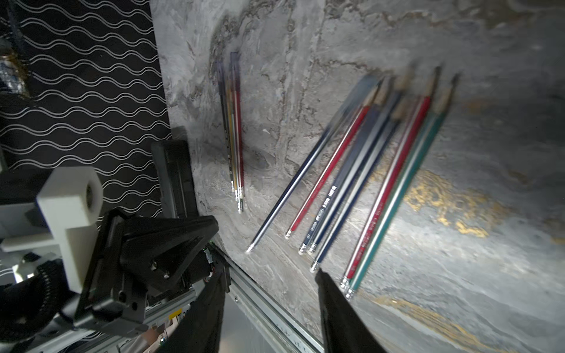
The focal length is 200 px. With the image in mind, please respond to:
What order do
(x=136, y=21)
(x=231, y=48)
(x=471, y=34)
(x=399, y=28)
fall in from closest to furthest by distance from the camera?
1. (x=471, y=34)
2. (x=399, y=28)
3. (x=231, y=48)
4. (x=136, y=21)

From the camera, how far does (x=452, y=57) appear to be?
4.33 inches

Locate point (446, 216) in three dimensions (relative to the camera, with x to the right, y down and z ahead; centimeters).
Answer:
(10.8, 2.5, 12.3)

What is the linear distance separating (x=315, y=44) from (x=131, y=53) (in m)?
0.708

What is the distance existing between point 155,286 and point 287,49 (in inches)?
10.36

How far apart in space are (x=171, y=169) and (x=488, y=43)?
0.553 m

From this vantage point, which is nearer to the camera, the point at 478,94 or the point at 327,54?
the point at 478,94

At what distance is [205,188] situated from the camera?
472mm

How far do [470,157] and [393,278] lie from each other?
3.84 inches

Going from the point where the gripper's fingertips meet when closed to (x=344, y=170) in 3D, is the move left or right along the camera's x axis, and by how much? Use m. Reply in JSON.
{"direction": "right", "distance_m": 0.061}

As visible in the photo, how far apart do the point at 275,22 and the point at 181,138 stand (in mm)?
448

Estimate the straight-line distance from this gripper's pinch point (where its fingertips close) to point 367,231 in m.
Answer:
0.104

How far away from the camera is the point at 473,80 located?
4.14 inches

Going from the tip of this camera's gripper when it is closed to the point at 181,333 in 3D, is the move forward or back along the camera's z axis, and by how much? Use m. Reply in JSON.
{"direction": "back", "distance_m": 0.034}

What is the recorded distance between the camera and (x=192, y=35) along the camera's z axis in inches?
15.21

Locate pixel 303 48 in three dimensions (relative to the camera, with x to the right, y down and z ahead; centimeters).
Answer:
(2.9, -10.9, 18.6)

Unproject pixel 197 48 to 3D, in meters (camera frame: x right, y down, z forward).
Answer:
(-0.145, -0.222, 0.378)

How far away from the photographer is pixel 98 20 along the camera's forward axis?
57.6 cm

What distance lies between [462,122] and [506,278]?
0.271 feet

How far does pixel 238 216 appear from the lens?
0.356m

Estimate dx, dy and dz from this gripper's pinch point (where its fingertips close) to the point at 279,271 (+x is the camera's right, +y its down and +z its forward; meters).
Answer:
(0.009, 0.080, 0.185)

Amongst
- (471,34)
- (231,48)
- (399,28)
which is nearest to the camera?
(471,34)

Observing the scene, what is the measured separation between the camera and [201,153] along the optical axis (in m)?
0.455

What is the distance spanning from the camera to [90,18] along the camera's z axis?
0.565 metres

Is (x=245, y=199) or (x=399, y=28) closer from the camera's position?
(x=399, y=28)

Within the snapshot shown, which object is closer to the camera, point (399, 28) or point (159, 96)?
point (399, 28)

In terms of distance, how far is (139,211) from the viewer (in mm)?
664
